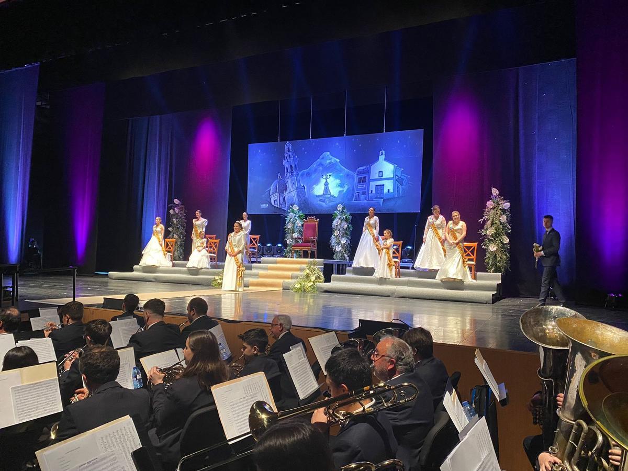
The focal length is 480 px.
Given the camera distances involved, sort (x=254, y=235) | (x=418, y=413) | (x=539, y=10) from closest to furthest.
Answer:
(x=418, y=413) → (x=539, y=10) → (x=254, y=235)

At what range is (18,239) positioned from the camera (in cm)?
1149

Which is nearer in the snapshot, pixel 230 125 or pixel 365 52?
pixel 365 52

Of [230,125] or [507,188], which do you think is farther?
[230,125]

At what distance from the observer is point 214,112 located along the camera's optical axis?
14.2m

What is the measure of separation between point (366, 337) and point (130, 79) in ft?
39.1

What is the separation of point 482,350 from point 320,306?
4026 mm

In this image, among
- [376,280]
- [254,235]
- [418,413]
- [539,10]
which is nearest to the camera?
[418,413]

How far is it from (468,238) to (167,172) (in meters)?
9.23

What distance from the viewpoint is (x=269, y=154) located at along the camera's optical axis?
14289 millimetres

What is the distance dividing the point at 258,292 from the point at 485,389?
24.4 feet

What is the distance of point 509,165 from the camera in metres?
10.2

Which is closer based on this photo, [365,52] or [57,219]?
[365,52]

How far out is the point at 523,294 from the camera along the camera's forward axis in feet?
32.6

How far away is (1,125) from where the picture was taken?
11516mm

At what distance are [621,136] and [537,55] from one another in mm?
2354

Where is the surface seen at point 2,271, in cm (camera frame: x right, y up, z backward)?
(-388, -45, -597)

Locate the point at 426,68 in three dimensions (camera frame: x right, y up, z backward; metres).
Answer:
(2.22, 3.31, -9.50)

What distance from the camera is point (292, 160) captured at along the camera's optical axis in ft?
45.5

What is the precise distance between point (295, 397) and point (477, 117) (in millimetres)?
9267

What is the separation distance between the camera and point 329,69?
33.8 ft

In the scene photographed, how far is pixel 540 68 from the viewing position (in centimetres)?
989

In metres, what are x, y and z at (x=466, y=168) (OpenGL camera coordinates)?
(3.39, 1.49, -10.66)
